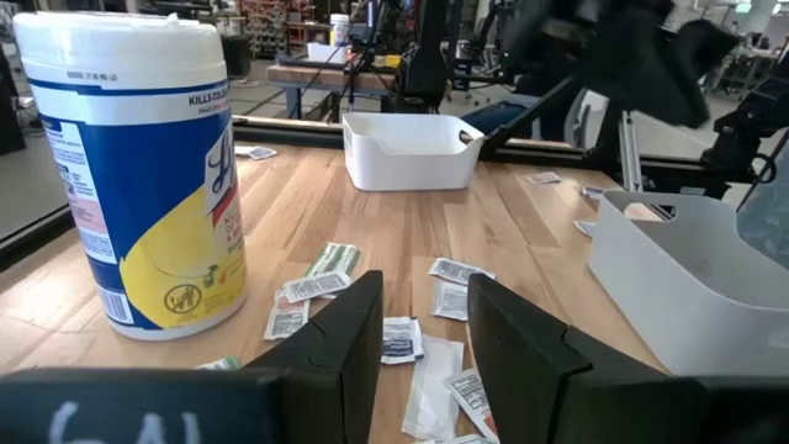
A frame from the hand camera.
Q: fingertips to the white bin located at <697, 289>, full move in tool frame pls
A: right by 19.4 centimetres, then down by 7.8 centimetres, then forward by 14.3 centimetres
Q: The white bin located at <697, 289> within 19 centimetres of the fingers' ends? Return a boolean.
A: false
